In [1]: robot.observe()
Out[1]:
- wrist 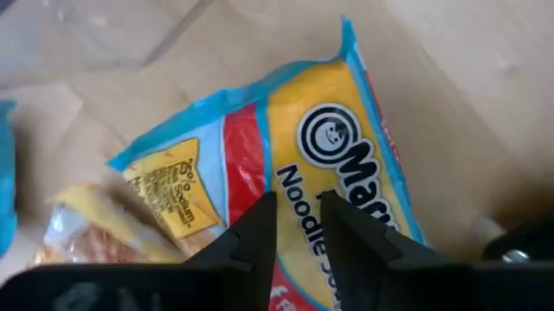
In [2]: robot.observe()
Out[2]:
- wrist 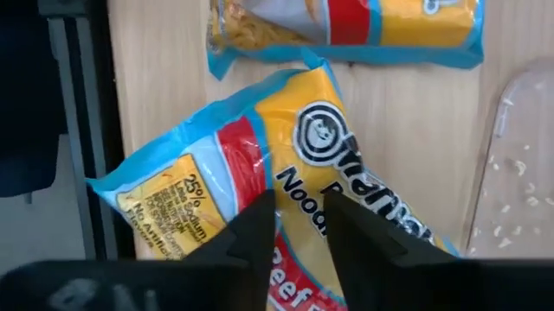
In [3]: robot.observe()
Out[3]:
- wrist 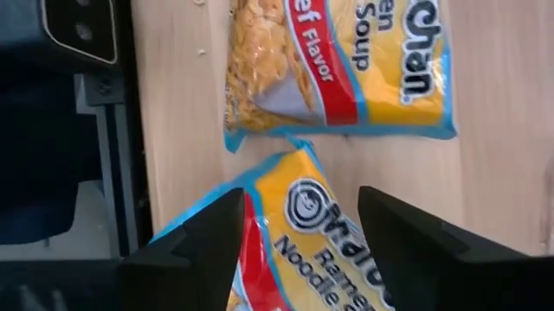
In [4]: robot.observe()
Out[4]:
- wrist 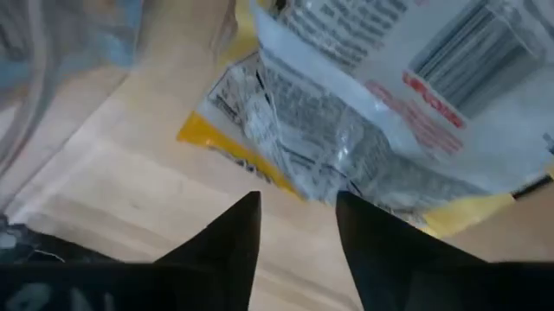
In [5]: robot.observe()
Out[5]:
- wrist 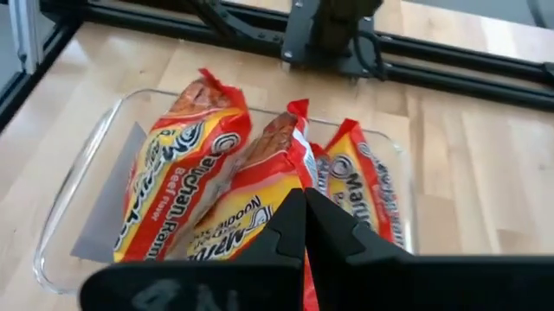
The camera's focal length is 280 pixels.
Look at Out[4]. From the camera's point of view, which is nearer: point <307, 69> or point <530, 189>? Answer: Point <307, 69> is closer to the camera.
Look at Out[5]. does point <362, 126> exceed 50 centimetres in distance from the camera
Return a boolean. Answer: False
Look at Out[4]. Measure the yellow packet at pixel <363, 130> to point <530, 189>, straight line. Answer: ~10.6 centimetres
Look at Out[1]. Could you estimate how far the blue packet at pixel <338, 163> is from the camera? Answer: Roughly 9.9 centimetres from the viewpoint.
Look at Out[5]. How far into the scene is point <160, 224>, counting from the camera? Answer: The depth is 18.0 centimetres.
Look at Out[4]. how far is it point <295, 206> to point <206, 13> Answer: Estimated: 12.9 centimetres.
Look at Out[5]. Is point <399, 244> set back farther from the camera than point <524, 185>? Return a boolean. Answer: False
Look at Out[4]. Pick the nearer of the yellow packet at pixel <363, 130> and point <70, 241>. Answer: Going with the yellow packet at pixel <363, 130>.
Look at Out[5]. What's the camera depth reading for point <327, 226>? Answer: Looks like 7.2 centimetres.
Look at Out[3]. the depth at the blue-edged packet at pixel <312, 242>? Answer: Maybe 11.8 centimetres.
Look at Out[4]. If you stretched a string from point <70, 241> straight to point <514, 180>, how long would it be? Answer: Best guess: 38.9 centimetres.
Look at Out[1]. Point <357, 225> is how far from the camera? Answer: The camera is 7.5 centimetres from point <357, 225>.
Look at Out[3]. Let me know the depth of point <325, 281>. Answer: It's roughly 11.7 centimetres from the lens.
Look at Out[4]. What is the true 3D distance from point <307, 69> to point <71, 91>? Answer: They're about 13.9 centimetres apart.
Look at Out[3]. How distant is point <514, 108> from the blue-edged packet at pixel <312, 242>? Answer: About 14.3 centimetres, straight-line.
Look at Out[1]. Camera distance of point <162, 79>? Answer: 14.3 centimetres or so.
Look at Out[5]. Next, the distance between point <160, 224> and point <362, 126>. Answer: Estimated: 27.0 centimetres.
